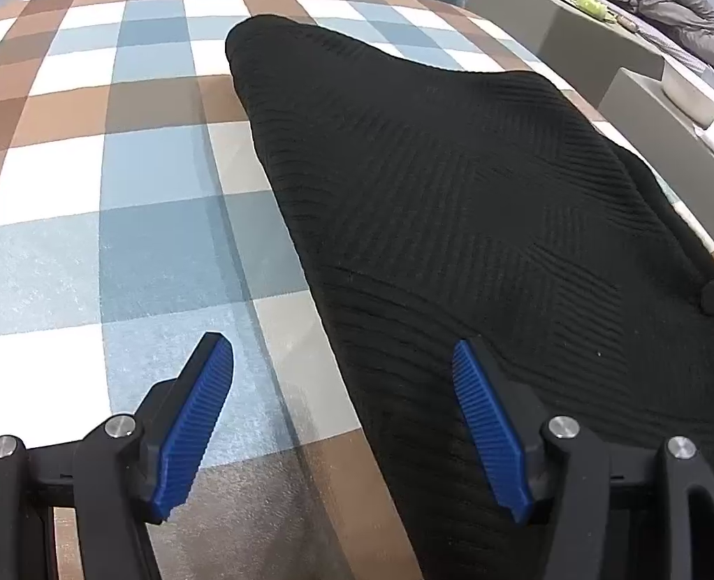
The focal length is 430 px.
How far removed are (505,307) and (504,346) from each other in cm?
2.0

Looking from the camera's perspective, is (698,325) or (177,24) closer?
(698,325)

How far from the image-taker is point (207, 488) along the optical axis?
14.1 cm

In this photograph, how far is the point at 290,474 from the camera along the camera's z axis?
15.3 cm

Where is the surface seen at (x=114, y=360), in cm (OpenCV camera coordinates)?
(-9.8, 3.1, 15.7)

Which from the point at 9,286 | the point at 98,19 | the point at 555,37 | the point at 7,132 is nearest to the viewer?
the point at 9,286

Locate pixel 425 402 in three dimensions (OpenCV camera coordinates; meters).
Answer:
(0.023, 0.038, 0.140)

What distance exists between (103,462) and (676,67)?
70.8 centimetres

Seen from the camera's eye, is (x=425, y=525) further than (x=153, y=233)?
No

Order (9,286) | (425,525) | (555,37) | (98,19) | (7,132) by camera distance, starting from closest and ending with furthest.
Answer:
(425,525) → (9,286) → (7,132) → (98,19) → (555,37)

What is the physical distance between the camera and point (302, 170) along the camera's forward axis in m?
0.18

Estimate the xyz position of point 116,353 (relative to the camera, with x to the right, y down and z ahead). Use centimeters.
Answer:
(-9.9, 2.9, 15.9)

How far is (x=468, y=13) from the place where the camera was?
0.56 meters

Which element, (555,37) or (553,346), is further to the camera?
(555,37)

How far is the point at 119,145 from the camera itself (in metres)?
0.22

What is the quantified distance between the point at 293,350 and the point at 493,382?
10.1 centimetres

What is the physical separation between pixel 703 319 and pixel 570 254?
12.6 centimetres

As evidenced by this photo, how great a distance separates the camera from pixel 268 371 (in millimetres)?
175

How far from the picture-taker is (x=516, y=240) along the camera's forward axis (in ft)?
0.68

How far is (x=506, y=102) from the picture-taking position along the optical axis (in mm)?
271

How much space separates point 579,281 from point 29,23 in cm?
53.7

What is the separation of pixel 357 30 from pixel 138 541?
45.6 cm

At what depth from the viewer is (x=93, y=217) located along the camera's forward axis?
19.2 cm
